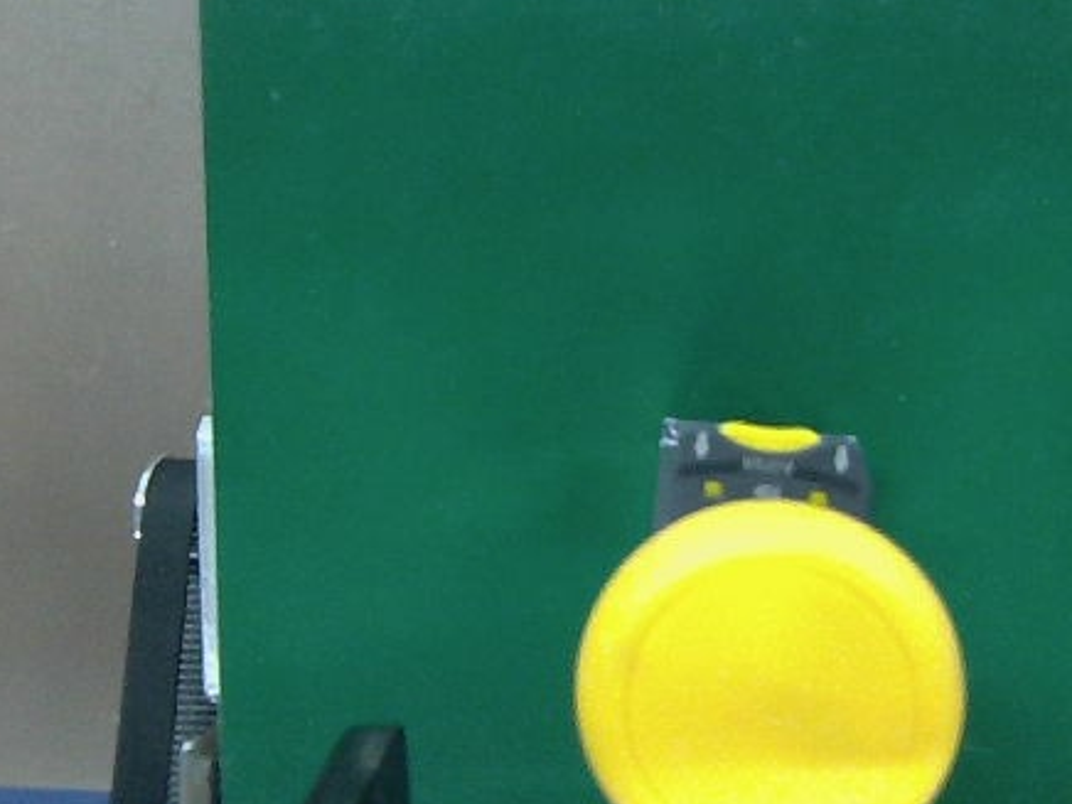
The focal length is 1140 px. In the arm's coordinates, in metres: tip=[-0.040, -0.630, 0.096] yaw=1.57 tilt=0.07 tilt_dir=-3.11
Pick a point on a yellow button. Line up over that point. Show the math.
Yellow button: at (773, 697)
Going straight down, the gripper lands at: (748, 743)
Error right in the picture ≈ 0.002 m
Error up in the picture ≈ 0.014 m
Picture right, in the arm's axes = (cos(yaw), sin(yaw)) = (cos(1.57), sin(1.57)) = (0.001, 1.000)
Picture up, in the arm's axes = (-sin(yaw), cos(yaw)) = (-1.000, 0.001)
Move = error right × picture right + error up × picture up = 0.002 × (0.001, 1.000) + 0.014 × (-1.000, 0.001) = (-0.014, 0.002) m
New position = tip + move = (-0.040, -0.630) + (-0.014, 0.002) = (-0.054, -0.628) m
Distance to move = √((-0.014)² + 0.002²) = 0.014 m
Lined up to begin with (within 0.02 m)? 0.014 < 0.02, so yes
